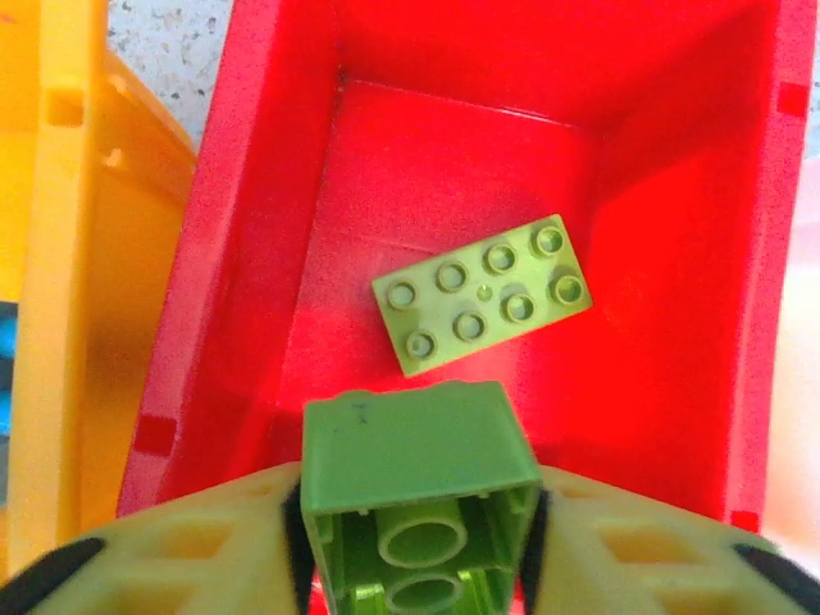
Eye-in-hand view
Does the flat green lego at (484, 292) lie off the gripper's aim line by more than 3.9 cm? Reply YES or NO. NO
To bring the red container at (256, 192) to the flat green lego at (484, 292), should the robot move it toward the left or the right side of the image? Right
quick one: in the image, would the flat green lego at (484, 292) go down or up to get to the red container at (256, 192)? Up
